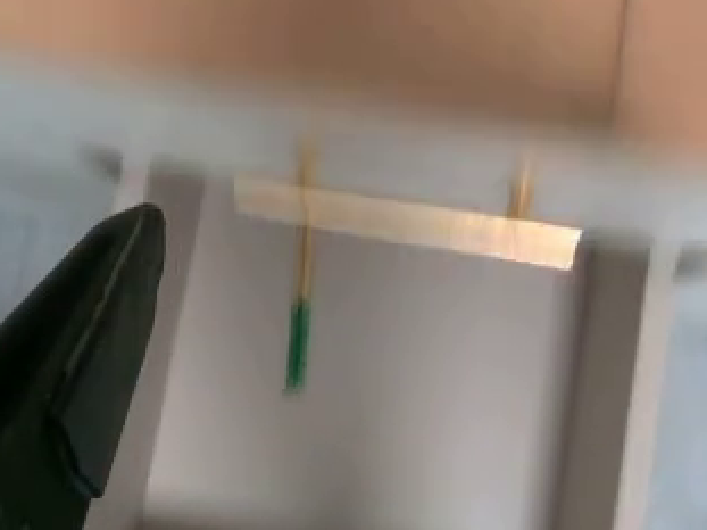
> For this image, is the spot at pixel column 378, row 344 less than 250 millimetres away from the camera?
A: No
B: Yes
A
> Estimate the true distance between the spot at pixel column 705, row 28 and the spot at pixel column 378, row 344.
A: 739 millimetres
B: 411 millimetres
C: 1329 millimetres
B
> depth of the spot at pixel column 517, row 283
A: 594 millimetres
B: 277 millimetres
A
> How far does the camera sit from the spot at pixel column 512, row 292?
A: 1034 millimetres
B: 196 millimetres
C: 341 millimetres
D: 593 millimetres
D
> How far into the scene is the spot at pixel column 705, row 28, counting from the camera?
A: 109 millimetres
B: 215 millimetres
B
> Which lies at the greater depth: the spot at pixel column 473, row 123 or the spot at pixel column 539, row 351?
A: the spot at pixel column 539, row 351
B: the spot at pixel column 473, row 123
A
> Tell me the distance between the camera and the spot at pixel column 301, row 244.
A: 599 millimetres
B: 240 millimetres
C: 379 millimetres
A
